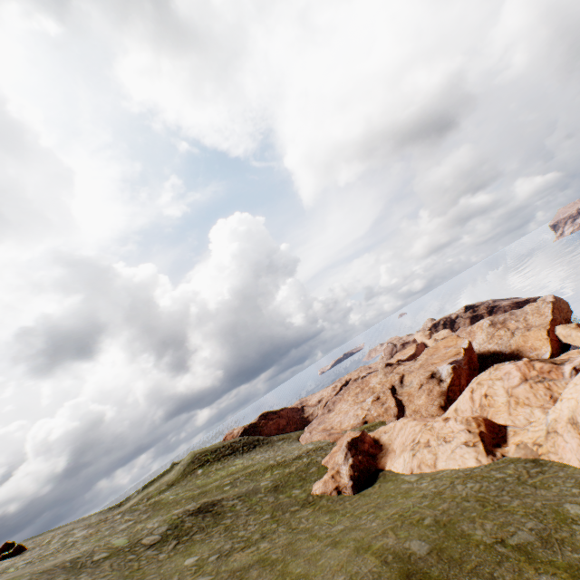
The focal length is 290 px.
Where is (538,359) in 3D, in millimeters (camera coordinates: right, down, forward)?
(24649, 6869, 28734)

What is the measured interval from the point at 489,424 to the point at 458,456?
156 inches

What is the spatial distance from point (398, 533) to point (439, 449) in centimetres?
1288

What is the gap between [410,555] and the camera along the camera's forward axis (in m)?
12.4

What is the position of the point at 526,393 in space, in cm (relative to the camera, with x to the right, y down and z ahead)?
(2139, 940, 2628)

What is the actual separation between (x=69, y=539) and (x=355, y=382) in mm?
62507

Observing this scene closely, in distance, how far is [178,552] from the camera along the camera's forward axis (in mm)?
20047

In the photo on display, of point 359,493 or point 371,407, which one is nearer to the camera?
point 359,493

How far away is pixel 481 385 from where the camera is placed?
29.9m

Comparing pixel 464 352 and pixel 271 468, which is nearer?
pixel 271 468

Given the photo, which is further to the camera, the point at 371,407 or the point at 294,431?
the point at 294,431

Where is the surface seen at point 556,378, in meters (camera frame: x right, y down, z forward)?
(23.68, 7.84, 25.73)

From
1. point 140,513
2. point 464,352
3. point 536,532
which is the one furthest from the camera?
point 464,352

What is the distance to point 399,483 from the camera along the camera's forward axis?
23094 mm

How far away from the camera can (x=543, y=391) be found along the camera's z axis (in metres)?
25.5

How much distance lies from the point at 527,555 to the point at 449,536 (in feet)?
9.62

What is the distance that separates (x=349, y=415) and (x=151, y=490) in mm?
39583

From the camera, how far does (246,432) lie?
231 ft

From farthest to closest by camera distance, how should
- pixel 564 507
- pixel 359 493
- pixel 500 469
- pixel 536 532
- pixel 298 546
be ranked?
pixel 359 493 → pixel 500 469 → pixel 298 546 → pixel 564 507 → pixel 536 532

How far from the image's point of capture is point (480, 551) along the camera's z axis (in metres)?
11.7

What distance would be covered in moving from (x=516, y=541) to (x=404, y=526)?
4752mm

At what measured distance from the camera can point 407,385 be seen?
173 feet

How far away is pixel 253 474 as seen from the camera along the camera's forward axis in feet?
125
